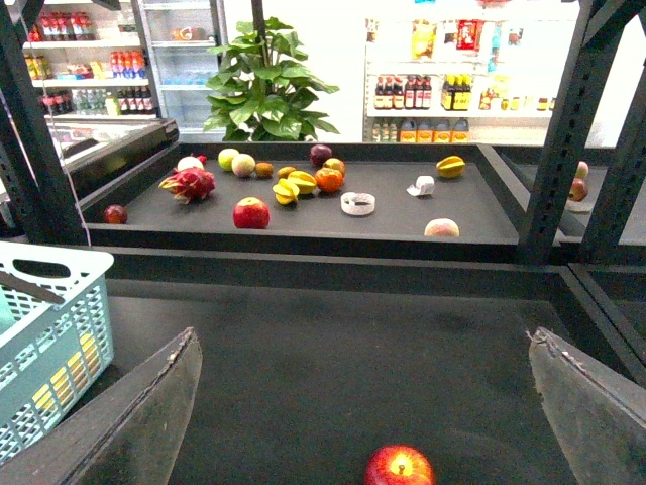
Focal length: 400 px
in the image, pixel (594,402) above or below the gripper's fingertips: below
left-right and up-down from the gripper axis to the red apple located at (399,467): 7.5 cm to the right, then 36.3 cm down
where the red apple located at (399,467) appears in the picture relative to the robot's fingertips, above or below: below
